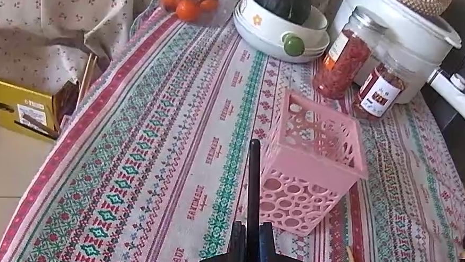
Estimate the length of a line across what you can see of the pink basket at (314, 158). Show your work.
True size ≈ 12.2 cm
Edge pixels: (290, 231), (334, 110)
Apparent size = √((334 − 290)² + (231 − 110)²) = 129 px
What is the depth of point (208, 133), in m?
0.36
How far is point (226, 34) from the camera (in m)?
0.52
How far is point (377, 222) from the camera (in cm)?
36.5
